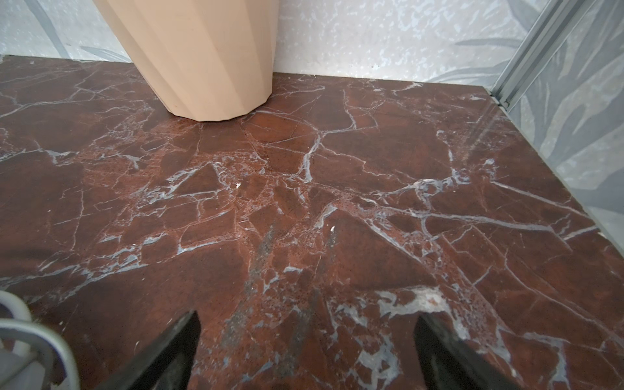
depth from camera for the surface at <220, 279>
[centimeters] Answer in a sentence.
The camera is 16.6 cm from the surface at <220, 279>.
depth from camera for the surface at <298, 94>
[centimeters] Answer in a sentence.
The camera is 33.0 cm from the surface at <298, 94>.
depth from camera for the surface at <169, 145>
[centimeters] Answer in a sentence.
The camera is 25.4 cm from the surface at <169, 145>.
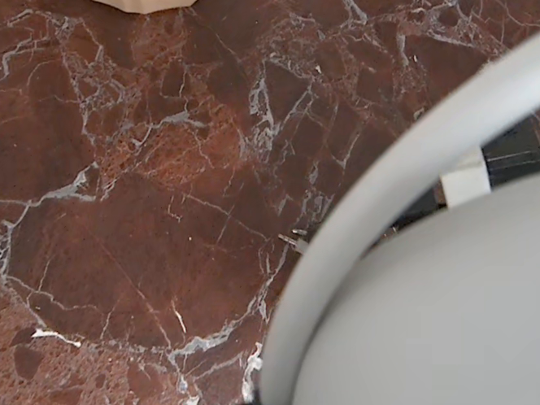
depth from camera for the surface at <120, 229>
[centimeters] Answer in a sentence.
The camera is 35.5 cm from the surface at <120, 229>.
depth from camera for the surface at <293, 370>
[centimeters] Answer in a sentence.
The camera is 8.8 cm from the surface at <293, 370>.
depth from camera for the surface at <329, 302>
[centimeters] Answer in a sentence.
The camera is 8.1 cm from the surface at <329, 302>.
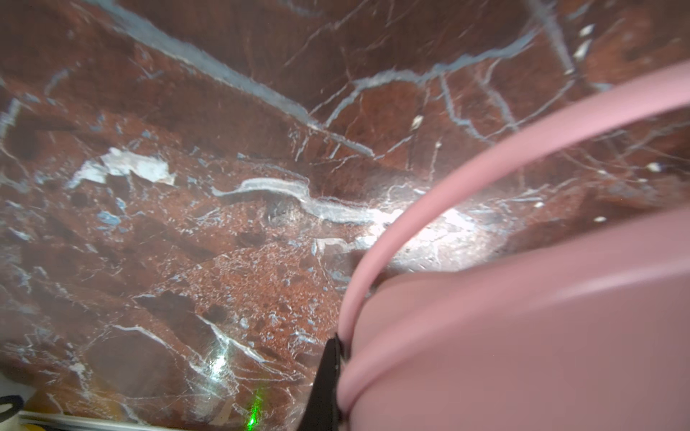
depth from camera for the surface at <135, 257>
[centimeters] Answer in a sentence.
The camera is 13.6 cm from the surface at <135, 257>.
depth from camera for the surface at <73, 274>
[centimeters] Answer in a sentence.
The camera is 14.4 cm from the surface at <73, 274>.
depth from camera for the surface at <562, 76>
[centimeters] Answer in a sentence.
The camera is 8.9 cm from the surface at <562, 76>.
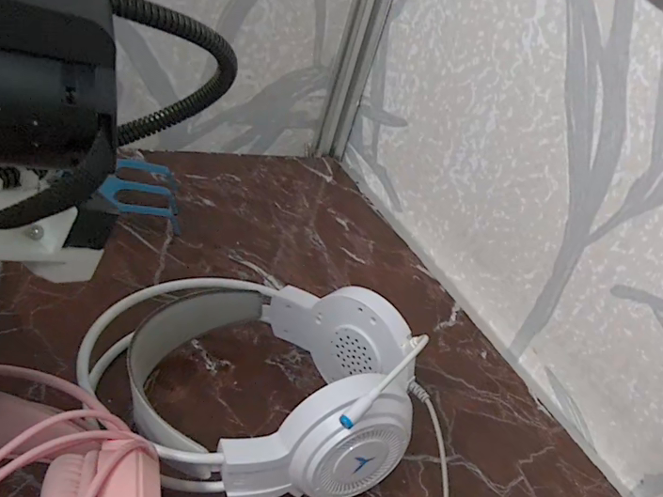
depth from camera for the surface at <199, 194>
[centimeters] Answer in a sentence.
The camera is 73.5 cm from the surface at <199, 194>.
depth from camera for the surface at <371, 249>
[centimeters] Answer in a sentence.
The camera is 74.9 cm from the surface at <371, 249>.
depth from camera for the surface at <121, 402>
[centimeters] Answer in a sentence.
The camera is 50.5 cm from the surface at <121, 402>.
